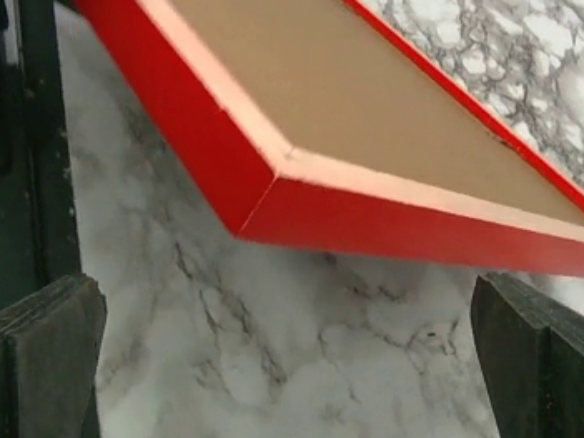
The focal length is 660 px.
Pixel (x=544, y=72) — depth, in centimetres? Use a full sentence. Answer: Pixel (x=544, y=72) appears at a camera distance of 59.2 cm.
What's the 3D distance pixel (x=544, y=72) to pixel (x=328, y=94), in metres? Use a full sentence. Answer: The segment joining pixel (x=544, y=72) and pixel (x=328, y=94) has a length of 0.385 m.
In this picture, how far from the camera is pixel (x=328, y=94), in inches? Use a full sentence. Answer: Pixel (x=328, y=94) has a depth from the camera of 11.2 in.
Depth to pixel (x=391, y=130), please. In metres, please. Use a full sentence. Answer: Pixel (x=391, y=130) appears at a camera distance of 0.299 m.
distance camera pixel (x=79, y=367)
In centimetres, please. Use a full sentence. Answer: The camera is separated from pixel (x=79, y=367) by 13.5 cm.
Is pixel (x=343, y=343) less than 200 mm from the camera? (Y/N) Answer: N
